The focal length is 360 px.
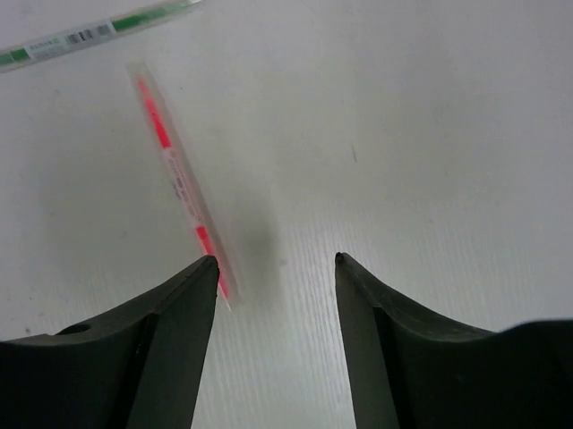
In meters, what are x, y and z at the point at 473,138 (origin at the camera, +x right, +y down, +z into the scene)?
(0.124, -0.053, 0.236)

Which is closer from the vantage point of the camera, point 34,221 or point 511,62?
point 34,221

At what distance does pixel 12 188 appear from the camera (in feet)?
0.64

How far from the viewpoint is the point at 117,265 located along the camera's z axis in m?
0.20

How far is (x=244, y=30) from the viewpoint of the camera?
0.22m

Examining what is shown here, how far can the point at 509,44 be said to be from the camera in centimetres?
24.2

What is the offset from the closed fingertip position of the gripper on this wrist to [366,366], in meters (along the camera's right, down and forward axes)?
(0.026, 0.020, -0.057)

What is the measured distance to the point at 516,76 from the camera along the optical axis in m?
0.24

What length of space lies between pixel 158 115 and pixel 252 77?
6.2 centimetres

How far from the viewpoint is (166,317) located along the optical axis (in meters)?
0.09

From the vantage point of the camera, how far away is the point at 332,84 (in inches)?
8.79

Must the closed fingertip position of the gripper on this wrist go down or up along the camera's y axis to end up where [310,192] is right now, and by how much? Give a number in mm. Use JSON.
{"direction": "up", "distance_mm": 34}

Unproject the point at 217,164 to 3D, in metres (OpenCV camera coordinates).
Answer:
(-0.042, -0.031, 0.212)

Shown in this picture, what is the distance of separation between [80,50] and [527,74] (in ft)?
0.95

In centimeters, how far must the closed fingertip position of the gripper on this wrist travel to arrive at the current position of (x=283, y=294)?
7.2

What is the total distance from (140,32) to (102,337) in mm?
200

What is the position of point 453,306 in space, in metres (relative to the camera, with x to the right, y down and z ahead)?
(0.108, 0.058, 0.230)

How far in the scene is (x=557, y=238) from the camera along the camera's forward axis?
0.797 ft

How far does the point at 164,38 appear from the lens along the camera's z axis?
8.24 inches

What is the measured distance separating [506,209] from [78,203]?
0.887 feet

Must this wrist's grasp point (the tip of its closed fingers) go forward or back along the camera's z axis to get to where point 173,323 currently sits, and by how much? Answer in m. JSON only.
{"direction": "back", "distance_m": 0.055}

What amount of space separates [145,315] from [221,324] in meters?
0.13

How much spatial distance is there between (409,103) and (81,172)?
0.676 ft

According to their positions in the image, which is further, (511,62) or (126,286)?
(511,62)
